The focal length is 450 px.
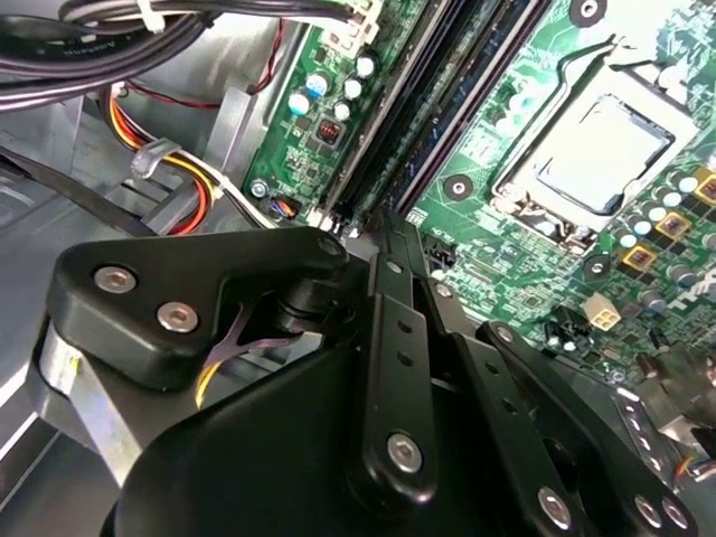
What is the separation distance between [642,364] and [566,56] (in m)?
0.157

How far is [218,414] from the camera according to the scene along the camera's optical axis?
2.56 inches

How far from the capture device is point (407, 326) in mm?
97

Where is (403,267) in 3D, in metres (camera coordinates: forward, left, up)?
(0.129, -0.014, -0.001)

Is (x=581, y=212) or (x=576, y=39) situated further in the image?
(x=581, y=212)

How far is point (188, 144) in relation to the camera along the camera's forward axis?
201 mm

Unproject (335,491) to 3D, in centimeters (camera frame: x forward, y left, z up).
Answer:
(6.2, 0.3, -3.2)

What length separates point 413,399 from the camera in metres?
0.075

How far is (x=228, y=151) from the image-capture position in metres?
0.191

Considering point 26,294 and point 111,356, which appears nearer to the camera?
point 111,356

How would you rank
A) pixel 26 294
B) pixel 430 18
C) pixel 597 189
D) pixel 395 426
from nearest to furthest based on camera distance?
1. pixel 395 426
2. pixel 26 294
3. pixel 430 18
4. pixel 597 189

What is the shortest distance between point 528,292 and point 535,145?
0.238ft

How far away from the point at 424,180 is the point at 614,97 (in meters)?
0.073

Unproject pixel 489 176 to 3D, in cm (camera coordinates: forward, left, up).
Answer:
(18.1, -5.4, 3.6)

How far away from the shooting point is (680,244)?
0.620 feet

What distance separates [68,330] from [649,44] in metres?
0.188

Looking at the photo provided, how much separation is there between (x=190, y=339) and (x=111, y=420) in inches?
0.65

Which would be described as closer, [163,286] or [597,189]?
[163,286]

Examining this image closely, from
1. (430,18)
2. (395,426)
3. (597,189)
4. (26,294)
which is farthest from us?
(597,189)

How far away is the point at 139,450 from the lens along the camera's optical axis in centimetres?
6.3

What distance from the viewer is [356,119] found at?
16.6cm

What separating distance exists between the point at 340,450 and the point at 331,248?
0.196 ft

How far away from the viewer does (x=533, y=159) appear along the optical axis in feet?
0.563
